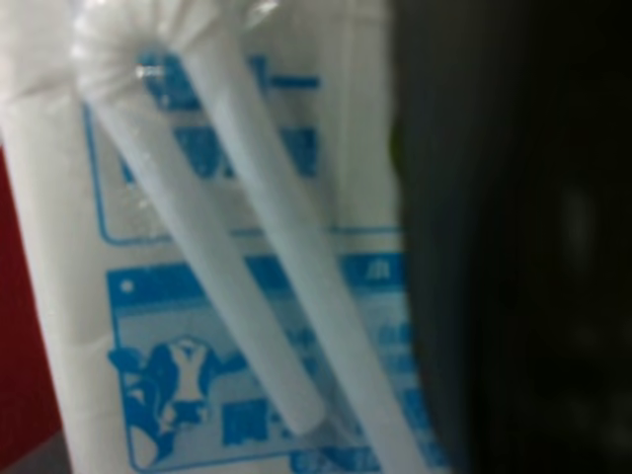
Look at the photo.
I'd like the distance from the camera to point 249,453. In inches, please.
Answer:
3.1 inches
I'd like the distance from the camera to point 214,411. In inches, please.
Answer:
3.1 inches
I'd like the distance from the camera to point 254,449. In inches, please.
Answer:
3.0 inches
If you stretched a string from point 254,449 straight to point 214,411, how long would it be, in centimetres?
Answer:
0.7 centimetres
